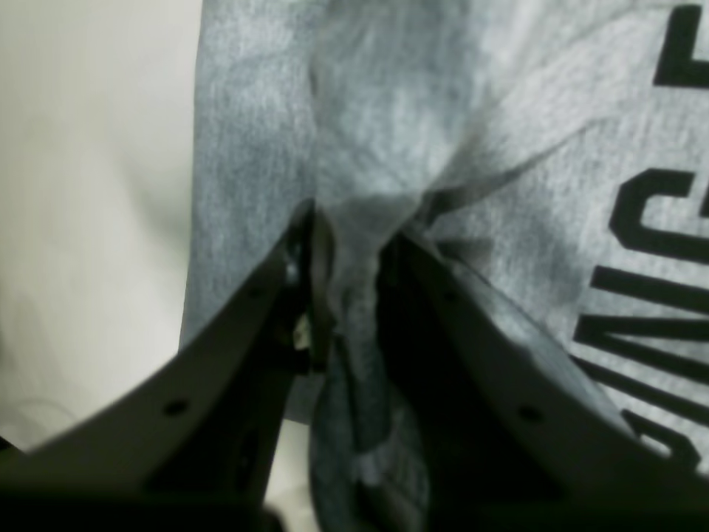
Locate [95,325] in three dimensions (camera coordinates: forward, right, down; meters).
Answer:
(0.228, -0.148, 0.034)

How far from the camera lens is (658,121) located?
0.120 meters

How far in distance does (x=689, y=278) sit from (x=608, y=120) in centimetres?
5.8

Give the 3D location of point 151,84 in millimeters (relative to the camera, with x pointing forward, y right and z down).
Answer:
(189, -96, -85)

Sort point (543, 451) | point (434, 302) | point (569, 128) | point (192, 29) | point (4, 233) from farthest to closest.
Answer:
1. point (4, 233)
2. point (192, 29)
3. point (569, 128)
4. point (434, 302)
5. point (543, 451)

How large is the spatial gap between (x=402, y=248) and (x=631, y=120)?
8.2cm

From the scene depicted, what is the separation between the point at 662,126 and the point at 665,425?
9.9 centimetres

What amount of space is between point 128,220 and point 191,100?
0.071 meters

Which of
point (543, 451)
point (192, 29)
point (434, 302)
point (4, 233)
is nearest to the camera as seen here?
point (543, 451)

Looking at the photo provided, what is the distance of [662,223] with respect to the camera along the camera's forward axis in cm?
12.7

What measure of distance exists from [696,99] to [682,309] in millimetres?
65

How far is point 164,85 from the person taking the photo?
0.187 metres

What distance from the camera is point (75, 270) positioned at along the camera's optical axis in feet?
0.743

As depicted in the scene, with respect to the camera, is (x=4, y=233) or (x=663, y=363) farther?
(x=4, y=233)

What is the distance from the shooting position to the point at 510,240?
5.14 inches

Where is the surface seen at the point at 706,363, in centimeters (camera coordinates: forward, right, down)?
(13.2, 11.5, 3.2)

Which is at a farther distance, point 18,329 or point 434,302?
point 18,329

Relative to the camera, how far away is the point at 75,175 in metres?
0.215

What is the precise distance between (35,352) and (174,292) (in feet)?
0.415

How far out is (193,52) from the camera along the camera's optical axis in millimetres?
179

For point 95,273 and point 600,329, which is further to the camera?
point 95,273

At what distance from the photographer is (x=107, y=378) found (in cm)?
23.2

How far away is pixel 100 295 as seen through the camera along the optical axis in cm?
22.3
